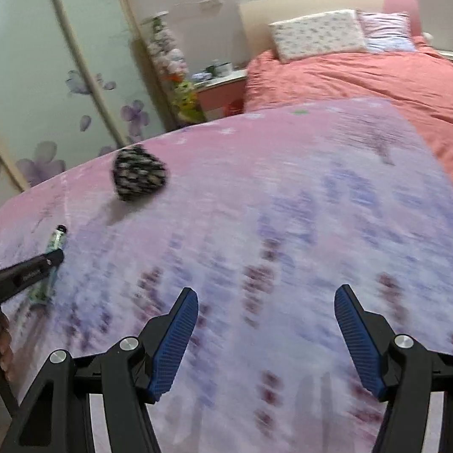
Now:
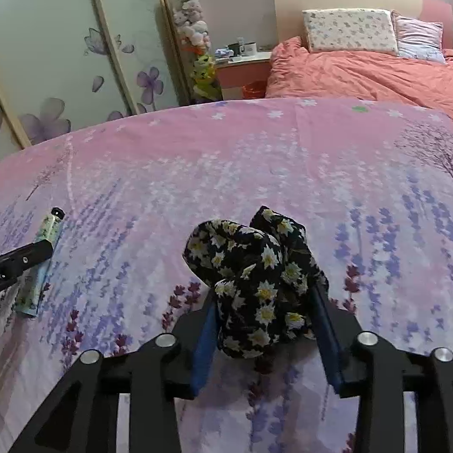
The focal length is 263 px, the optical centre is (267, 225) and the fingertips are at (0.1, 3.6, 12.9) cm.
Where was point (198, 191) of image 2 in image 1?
[162, 203]
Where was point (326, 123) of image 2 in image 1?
[268, 131]
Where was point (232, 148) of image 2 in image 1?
[190, 166]
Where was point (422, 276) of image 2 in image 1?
[335, 241]
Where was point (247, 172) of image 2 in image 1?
[199, 183]
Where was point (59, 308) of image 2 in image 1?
[63, 306]
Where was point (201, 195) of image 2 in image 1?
[164, 205]
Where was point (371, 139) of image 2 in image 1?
[304, 136]
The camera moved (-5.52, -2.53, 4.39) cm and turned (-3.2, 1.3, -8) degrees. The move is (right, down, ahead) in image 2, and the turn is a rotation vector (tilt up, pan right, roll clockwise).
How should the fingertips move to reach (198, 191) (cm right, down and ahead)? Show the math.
Same point in image 1: (162, 203)
Lens distortion: too large to triangulate
Estimated depth: about 22.1 cm
Right of the camera: about -6.0 cm
Down from the camera: about -2.9 cm
Offset = (right, down, depth) - fingertips = (-6.0, -2.9, 22.1) - (0.1, 3.6, 12.9) = (-6.1, -6.5, 9.2) cm
Between the fingers? no
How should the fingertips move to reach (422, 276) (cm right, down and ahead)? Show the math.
Same point in image 1: (335, 241)
Lens distortion: too large to triangulate
Estimated depth: about 14.4 cm
Right of the camera: about 9.8 cm
Down from the camera: about 3.2 cm
Offset = (right, down, depth) - fingertips = (9.8, 3.2, 14.4) - (0.1, 3.6, 12.9) = (9.7, -0.4, 1.5) cm
Between the fingers? no
